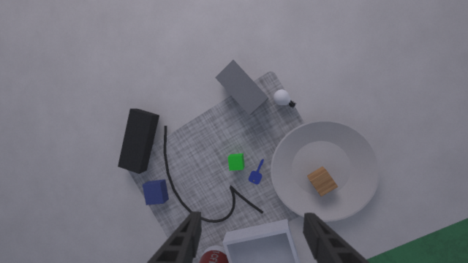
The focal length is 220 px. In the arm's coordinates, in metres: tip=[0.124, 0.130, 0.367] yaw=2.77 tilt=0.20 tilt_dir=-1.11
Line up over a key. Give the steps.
Key: pixel (256, 174)
Spot straight below the gripper: (264, 148)
Gap right in the image: about -0.014 m
Gap up in the image: about -0.049 m
Image right, in the arm's axes = (cos(yaw), sin(yaw)) = (cos(2.77), sin(2.77)) = (-0.932, 0.363)
Image up, in the arm's axes = (-sin(yaw), cos(yaw)) = (-0.363, -0.932)
Move = gap right * image right + gap up * image up = -0.014 * (-0.932, 0.363) + (-0.049) * (-0.363, -0.932) = (0.031, 0.041) m
Target = tip + move = (0.124, 0.130) + (0.031, 0.041) = (0.155, 0.171) m
Distance to move = sqrt(0.031^2 + 0.041^2) = 0.051 m
Lined up before the move (within 0.02 m)? 0.051 >= 0.02, so no
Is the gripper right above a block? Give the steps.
Block: pixel (236, 161)
Spot straight below the gripper: (264, 148)
Gap right in the image: about -0.049 m
Gap up in the image: about -0.021 m
Image right, in the arm's axes = (cos(yaw), sin(yaw)) = (cos(2.77), sin(2.77)) = (-0.932, 0.363)
Image up, in the arm's axes = (-sin(yaw), cos(yaw)) = (-0.363, -0.932)
Move = gap right * image right + gap up * image up = -0.049 * (-0.932, 0.363) + (-0.021) * (-0.363, -0.932) = (0.053, 0.002) m
Target = tip + move = (0.124, 0.130) + (0.053, 0.002) = (0.177, 0.132) m
Distance to move = sqrt(0.053^2 + 0.002^2) = 0.053 m
Lined up (within 0.02 m)? 0.053 >= 0.02, so no
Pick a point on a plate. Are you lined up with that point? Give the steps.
Plate: pixel (330, 154)
Spot straight below the gripper: (264, 148)
Gap right in the image: about 0.115 m
Gap up in the image: about -0.006 m
Image right, in the arm's axes = (cos(yaw), sin(yaw)) = (cos(2.77), sin(2.77)) = (-0.932, 0.363)
Image up, in the arm's axes = (-sin(yaw), cos(yaw)) = (-0.363, -0.932)
Move = gap right * image right + gap up * image up = 0.115 * (-0.932, 0.363) + (-0.006) * (-0.363, -0.932) = (-0.105, 0.047) m
Target = tip + move = (0.124, 0.130) + (-0.105, 0.047) = (0.019, 0.177) m
Distance to move = sqrt((-0.105)^2 + 0.047^2) = 0.115 m
Lined up (within 0.02 m)? 0.115 >= 0.02, so no
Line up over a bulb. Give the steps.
Bulb: pixel (283, 98)
Spot straight below the gripper: (264, 148)
Gap right in the image: about 0.031 m
Gap up in the image: about 0.091 m
Image right, in the arm's axes = (cos(yaw), sin(yaw)) = (cos(2.77), sin(2.77)) = (-0.932, 0.363)
Image up, in the arm's axes = (-sin(yaw), cos(yaw)) = (-0.363, -0.932)
Move = gap right * image right + gap up * image up = 0.031 * (-0.932, 0.363) + 0.091 * (-0.363, -0.932) = (-0.062, -0.074) m
Target = tip + move = (0.124, 0.130) + (-0.062, -0.074) = (0.062, 0.056) m
Distance to move = sqrt((-0.062)^2 + (-0.074)^2) = 0.097 m
Lined up before the move (within 0.02 m)? 0.097 >= 0.02, so no
